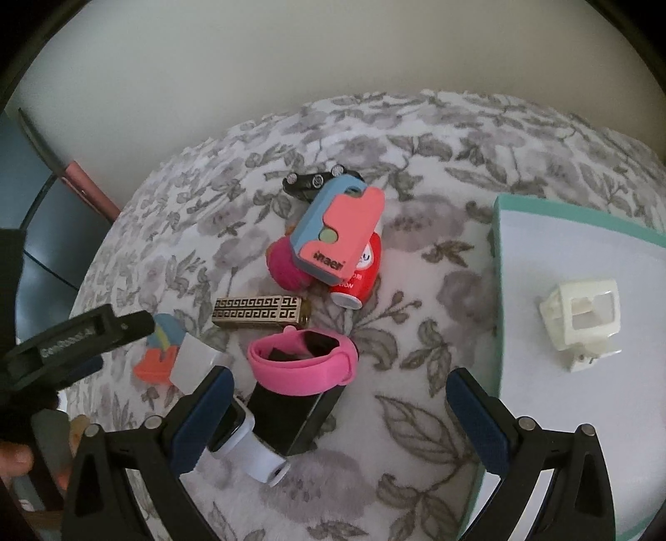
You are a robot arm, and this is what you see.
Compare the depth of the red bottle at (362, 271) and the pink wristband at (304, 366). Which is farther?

That's the red bottle.

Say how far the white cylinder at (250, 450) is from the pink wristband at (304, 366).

About 5.3 cm.

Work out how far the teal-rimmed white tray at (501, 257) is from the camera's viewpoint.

Looks like 11.9 cm.

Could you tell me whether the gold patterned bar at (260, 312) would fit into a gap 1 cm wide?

nope

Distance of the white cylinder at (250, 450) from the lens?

That's 10.4 cm.

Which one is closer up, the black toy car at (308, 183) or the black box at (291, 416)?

the black box

